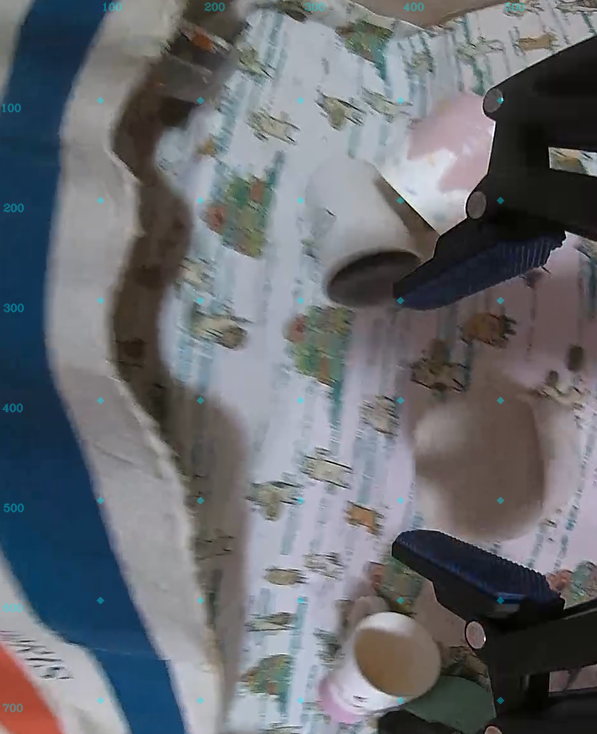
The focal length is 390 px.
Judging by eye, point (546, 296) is 8.7 inches from the camera.
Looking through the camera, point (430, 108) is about 12.6 inches away.
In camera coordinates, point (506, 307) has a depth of 9.6 inches.
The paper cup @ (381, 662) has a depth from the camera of 10.4 inches.
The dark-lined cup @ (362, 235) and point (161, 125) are 11.4 inches apart.
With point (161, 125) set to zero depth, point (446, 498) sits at -3.7 inches.
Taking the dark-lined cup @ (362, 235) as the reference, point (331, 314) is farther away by 4.2 inches.
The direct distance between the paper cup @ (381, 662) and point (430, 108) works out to 21.1 inches.
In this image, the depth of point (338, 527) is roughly 13.6 inches.
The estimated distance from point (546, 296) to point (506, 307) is 1.2 inches.
